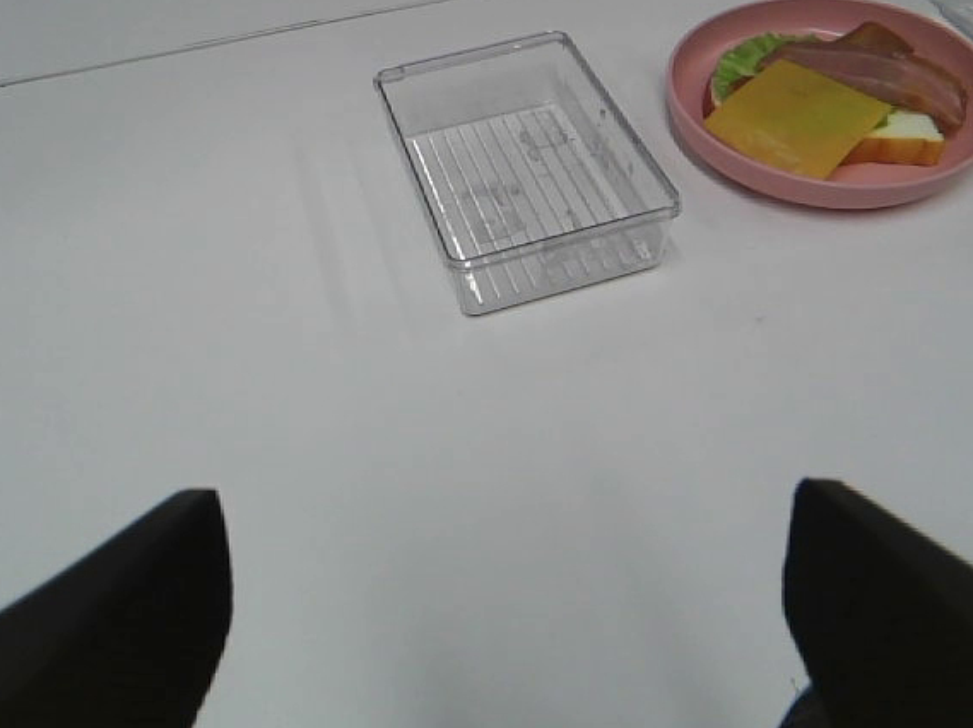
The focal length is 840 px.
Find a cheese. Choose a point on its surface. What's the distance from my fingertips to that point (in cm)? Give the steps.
Where the fingertips would meet: pixel (504, 543), depth ~ 12.1 cm
Cheese: pixel (794, 120), depth ~ 53.2 cm
Ahead = object depth - fingertip depth = 53.2 - 12.1 = 41.1 cm
Right of the fingertips ~ 18.1 cm
Down from the fingertips ~ -15.8 cm
Straight-line distance = sqrt(ahead**2 + right**2 + down**2) = sqrt(41.1**2 + 18.1**2 + (-15.8)**2) = 47.6 cm
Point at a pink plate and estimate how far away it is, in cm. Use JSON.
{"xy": [855, 187], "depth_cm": 49.2}
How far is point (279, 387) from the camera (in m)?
0.45
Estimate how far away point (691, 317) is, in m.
0.47
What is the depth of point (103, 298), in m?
0.49
